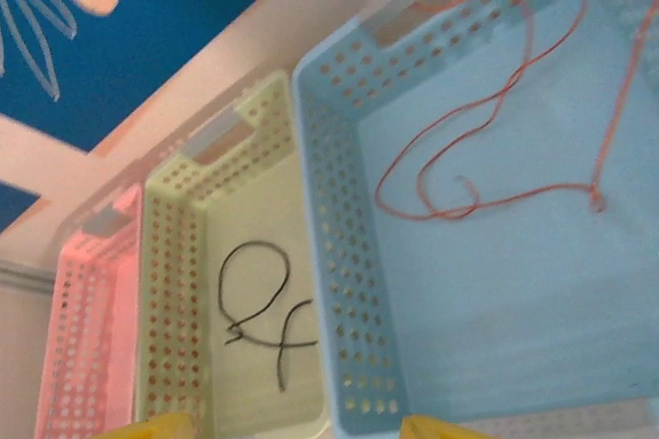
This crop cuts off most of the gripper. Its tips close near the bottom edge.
> How far is it, along the gripper's heading, from the fingertips to the blue basket seen at (344, 287)?
A. 50 mm B. 99 mm C. 197 mm
C
> Is the tool tip left of the blue basket seen at (344, 287)?
A. Yes B. No
A
